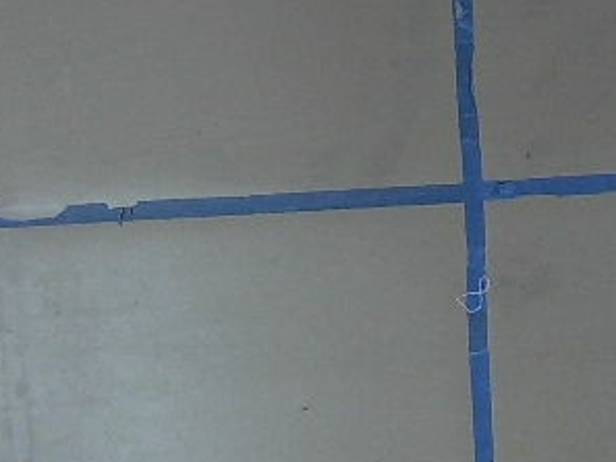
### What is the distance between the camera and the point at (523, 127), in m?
From where the picture was taken, the point at (523, 127) is about 0.492 m away.

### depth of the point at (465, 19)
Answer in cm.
The point at (465, 19) appears at a camera distance of 49.2 cm.

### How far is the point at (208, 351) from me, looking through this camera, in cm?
From the viewpoint of this photo, the point at (208, 351) is 51.2 cm away.

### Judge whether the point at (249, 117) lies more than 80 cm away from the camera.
No

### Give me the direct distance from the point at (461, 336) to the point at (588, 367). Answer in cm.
Taking depth into account, the point at (461, 336) and the point at (588, 367) are 6.9 cm apart.

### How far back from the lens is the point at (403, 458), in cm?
The point at (403, 458) is at a depth of 50.5 cm.

